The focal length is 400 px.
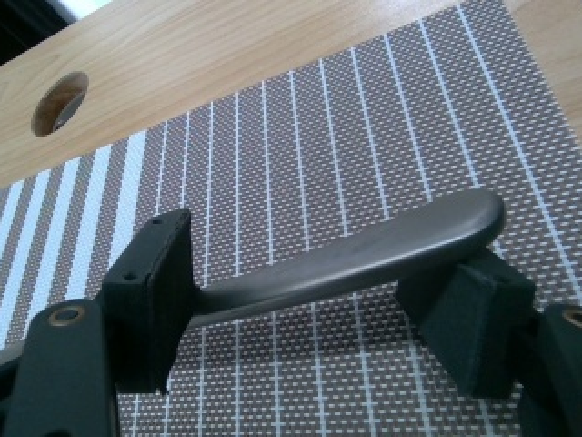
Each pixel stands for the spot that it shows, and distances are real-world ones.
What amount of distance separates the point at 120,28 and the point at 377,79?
0.182 m

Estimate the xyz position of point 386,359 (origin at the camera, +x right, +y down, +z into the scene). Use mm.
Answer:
(24, 35, 101)

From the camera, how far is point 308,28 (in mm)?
165

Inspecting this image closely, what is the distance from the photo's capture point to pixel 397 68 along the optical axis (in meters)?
0.137

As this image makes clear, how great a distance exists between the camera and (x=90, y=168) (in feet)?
0.613

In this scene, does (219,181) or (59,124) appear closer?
(219,181)

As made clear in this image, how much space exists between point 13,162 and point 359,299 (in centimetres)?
22.3

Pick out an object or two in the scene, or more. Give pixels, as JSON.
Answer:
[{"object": "grey metal knife handle", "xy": [386, 252]}]

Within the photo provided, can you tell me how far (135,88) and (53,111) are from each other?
91mm

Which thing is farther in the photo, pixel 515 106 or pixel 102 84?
pixel 102 84

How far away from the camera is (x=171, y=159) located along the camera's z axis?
0.165 meters

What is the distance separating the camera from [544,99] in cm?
11.2

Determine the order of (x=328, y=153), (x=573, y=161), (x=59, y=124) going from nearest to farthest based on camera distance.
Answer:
(x=573, y=161) → (x=328, y=153) → (x=59, y=124)

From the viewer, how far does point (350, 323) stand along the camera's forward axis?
108 mm

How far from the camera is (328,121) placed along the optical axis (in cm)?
13.9

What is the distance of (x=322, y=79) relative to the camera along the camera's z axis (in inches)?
5.86

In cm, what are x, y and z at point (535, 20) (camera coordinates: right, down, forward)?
(7.3, -5.9, 12.4)
